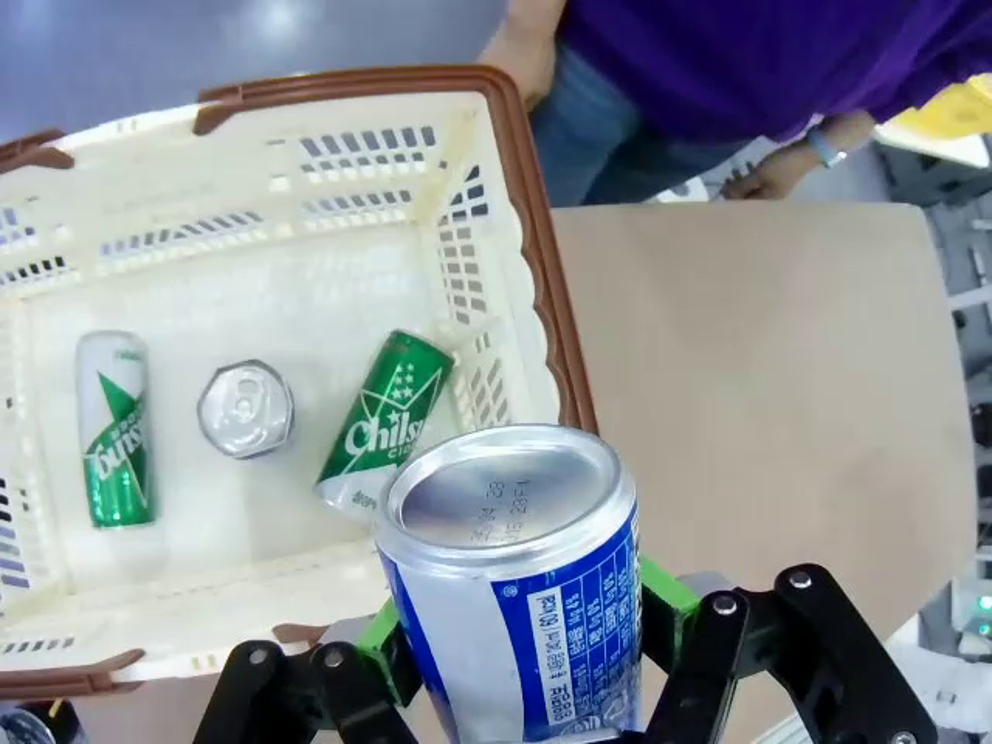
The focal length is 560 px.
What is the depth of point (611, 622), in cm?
9.5
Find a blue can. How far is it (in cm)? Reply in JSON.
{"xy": [520, 595], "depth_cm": 8.6}
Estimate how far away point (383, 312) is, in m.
0.425
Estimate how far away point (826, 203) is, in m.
0.606
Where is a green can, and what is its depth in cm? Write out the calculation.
Location: (385, 420)
Opposite edges: (342, 507), (426, 341)
Size in pixels = √((426 - 342)² + (507 - 341)²) = 186 px
Physical size ≈ 12.7 cm
Distance = focal length · physical size / size in pixels = 560 · 12.7 / 186 = 38.2 cm
